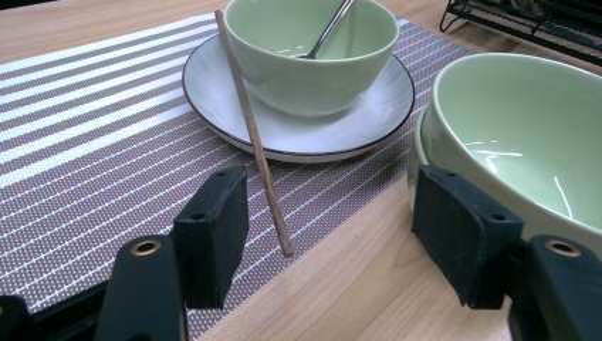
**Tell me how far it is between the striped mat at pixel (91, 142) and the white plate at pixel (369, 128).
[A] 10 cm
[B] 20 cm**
B

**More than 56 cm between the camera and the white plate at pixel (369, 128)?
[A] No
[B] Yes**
A

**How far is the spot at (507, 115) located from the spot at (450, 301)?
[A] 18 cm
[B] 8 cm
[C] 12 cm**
C

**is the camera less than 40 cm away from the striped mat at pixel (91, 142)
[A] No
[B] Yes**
B

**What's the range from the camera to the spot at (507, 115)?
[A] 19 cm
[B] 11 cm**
A

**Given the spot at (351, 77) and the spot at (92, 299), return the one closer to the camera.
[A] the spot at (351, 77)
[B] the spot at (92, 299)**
B

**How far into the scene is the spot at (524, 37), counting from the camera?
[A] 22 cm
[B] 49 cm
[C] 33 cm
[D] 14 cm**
C

